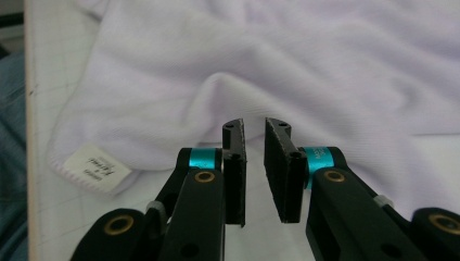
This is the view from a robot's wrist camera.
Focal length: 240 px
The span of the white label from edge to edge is 0.8in.
